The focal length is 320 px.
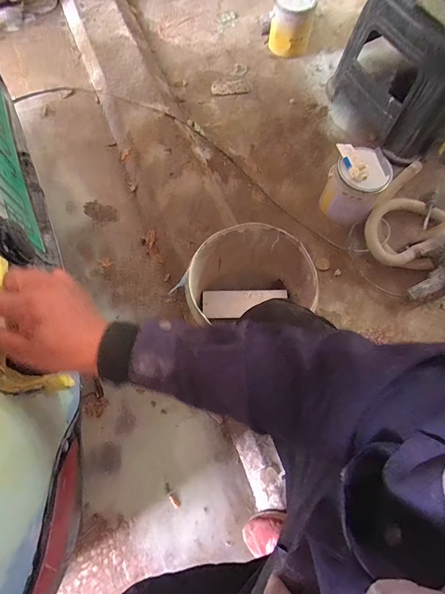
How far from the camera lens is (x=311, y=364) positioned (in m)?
0.323

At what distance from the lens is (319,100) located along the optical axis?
4.128 ft

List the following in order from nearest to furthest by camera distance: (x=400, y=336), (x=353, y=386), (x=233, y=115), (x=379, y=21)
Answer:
(x=353, y=386)
(x=400, y=336)
(x=379, y=21)
(x=233, y=115)

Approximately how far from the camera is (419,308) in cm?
90.7

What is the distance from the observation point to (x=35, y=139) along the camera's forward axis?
111.9 centimetres

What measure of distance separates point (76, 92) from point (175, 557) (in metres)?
1.518

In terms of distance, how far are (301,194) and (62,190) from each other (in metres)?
0.788

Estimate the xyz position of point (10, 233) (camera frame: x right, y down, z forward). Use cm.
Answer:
(-27.6, -8.3, 42.0)

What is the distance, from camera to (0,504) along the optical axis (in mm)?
317

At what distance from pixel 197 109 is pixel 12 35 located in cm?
91.6

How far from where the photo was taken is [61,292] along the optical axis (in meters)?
0.343

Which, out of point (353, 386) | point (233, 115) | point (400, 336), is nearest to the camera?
point (353, 386)

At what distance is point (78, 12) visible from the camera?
1.377 m

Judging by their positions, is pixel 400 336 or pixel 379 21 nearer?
pixel 400 336

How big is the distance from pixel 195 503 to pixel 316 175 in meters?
1.040

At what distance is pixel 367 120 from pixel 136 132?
79.9 cm

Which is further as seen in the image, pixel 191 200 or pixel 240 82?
pixel 240 82

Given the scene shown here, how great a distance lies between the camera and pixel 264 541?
0.680 m

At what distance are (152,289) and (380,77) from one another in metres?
1.338

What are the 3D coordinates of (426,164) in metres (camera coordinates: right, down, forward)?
(0.802, -0.519, 1.271)

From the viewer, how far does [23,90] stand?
48.62 inches

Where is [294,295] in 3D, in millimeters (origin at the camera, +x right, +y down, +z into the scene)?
(174, -3, 779)

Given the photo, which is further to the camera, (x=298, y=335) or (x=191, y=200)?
(x=191, y=200)
